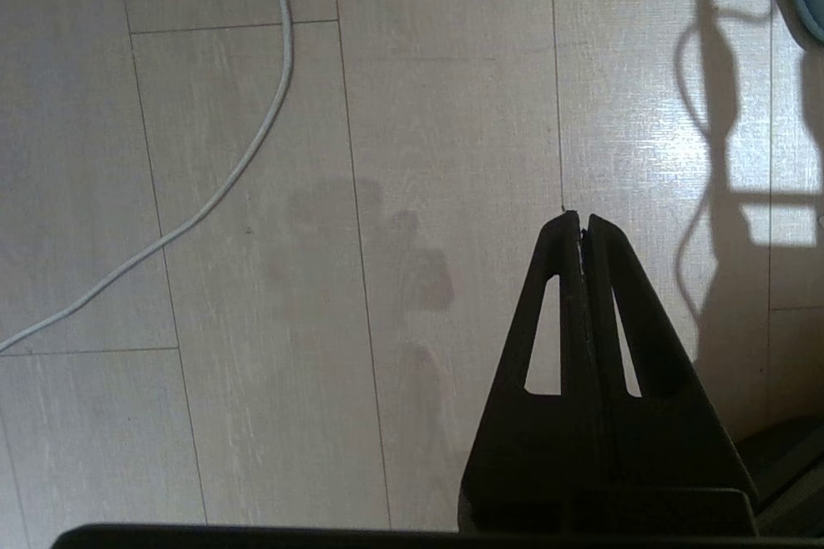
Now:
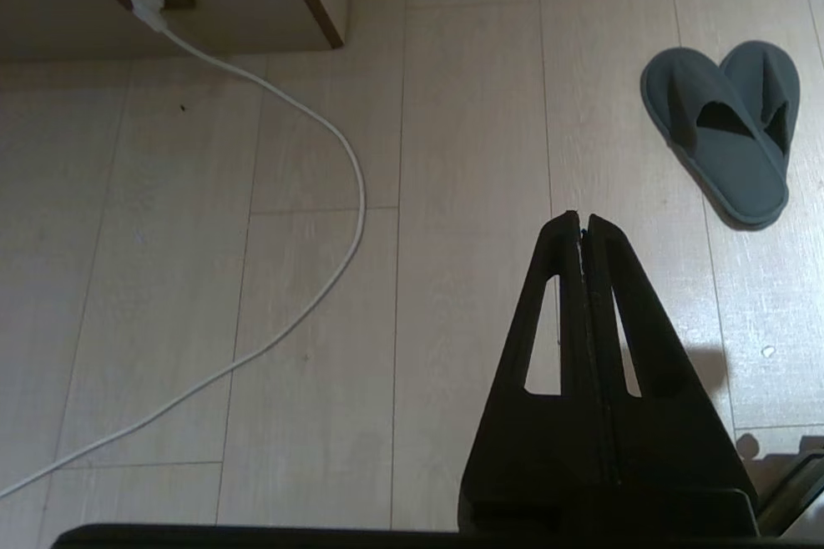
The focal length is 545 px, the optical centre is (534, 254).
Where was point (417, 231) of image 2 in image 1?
[367, 56]
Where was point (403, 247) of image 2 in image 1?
[352, 80]
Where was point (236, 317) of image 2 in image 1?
[150, 180]
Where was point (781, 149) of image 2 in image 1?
out of view
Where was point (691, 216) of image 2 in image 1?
[752, 30]
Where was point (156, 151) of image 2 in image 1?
out of view
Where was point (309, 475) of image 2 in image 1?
[278, 361]
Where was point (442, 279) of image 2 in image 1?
[408, 125]
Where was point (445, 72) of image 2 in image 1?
out of view
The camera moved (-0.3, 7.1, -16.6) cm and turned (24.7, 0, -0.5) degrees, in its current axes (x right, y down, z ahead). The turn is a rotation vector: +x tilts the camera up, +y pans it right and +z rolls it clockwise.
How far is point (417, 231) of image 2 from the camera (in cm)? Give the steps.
In image 1: (367, 56)
Lens distortion: small
Corrected for the turn = (367, 56) rotated by (-24.7, 0, 0.5) degrees = (377, 298)
Shift in y = 298 − 231 = 67 px
Pixels from centre = 298 − 254 = 44 px
Depth = (focal length × move down − pixels from centre × move ahead) / shift = (545 × 7.1 − 44 × (-16.6)) / 67 = (3869.5 − (-730.4)) / 67 = 4599.9 / 67 = 68.7 cm
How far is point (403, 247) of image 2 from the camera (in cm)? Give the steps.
In image 1: (352, 80)
Lens distortion: small
Corrected for the turn = (352, 80) rotated by (-24.7, 0, 0.5) degrees = (360, 319)
Shift in y = 319 − 247 = 72 px
Pixels from centre = 319 − 254 = 65 px
Depth = (focal length × move down − pixels from centre × move ahead) / shift = (545 × 7.1 − 65 × (-16.6)) / 72 = (3869.5 − (-1079)) / 72 = 4948.5 / 72 = 68.7 cm
